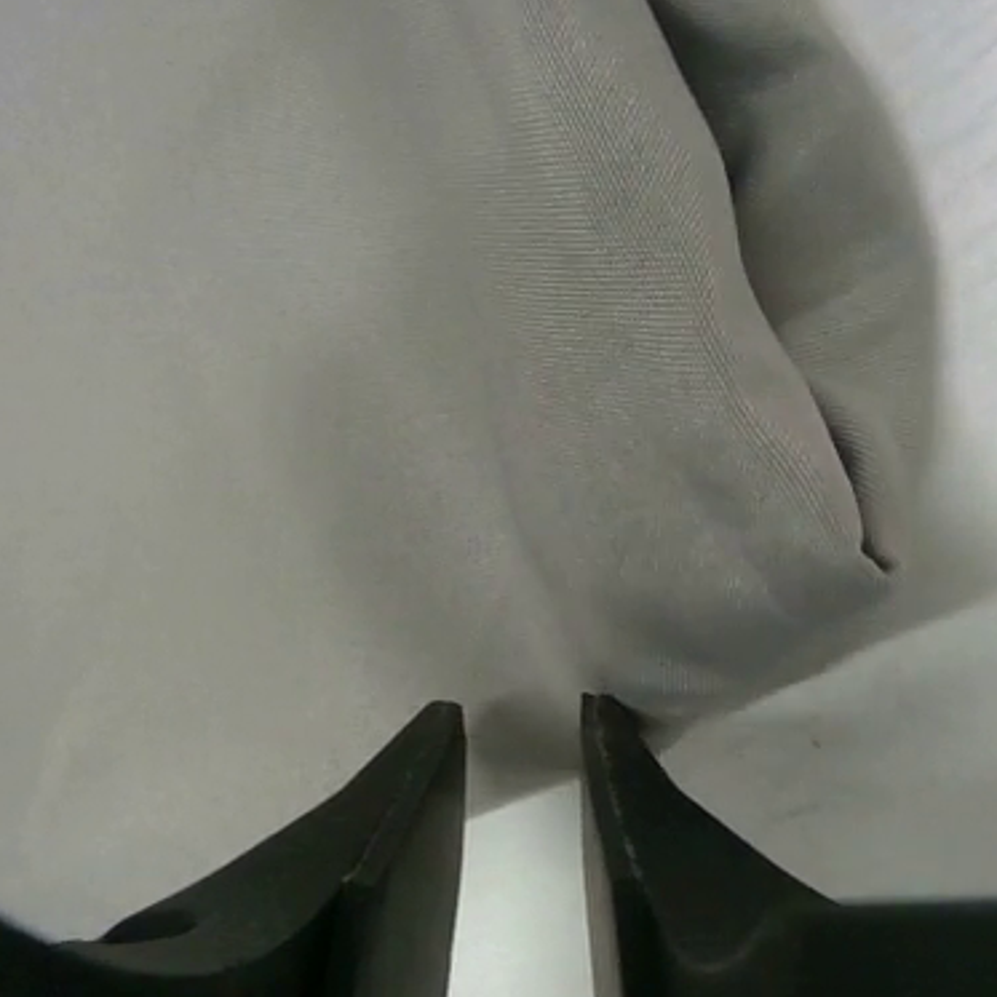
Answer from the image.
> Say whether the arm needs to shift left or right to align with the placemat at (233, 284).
Left.
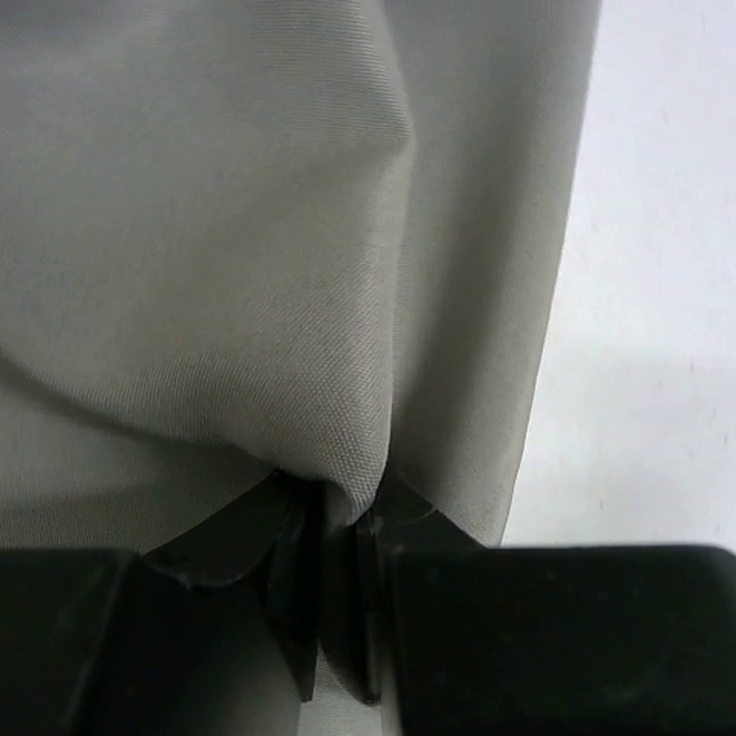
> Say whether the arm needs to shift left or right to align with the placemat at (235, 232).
Left.
